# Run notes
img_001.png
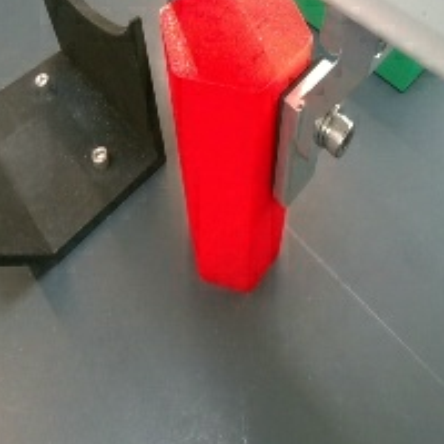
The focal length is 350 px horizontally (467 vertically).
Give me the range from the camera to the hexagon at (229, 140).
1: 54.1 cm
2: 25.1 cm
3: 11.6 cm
3: 11.6 cm
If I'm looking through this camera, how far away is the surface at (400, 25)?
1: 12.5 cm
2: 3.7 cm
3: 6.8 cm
3: 6.8 cm
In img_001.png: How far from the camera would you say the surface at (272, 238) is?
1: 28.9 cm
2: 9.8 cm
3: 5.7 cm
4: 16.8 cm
4: 16.8 cm
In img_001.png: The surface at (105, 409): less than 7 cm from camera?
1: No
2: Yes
1: No
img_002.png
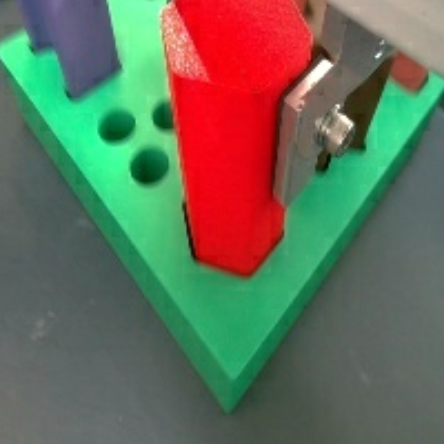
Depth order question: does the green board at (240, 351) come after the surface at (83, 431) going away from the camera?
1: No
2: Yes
1: No
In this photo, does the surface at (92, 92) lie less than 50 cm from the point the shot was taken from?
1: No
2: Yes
2: Yes
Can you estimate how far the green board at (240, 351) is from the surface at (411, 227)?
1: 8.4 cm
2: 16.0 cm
2: 16.0 cm
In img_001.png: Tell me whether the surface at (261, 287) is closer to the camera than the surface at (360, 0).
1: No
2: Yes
1: No
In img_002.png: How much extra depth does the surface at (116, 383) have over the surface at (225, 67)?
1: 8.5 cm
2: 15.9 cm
1: 8.5 cm
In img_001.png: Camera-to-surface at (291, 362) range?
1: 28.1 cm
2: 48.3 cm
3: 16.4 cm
3: 16.4 cm
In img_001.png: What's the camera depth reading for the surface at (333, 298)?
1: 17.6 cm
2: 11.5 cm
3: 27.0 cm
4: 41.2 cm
1: 17.6 cm
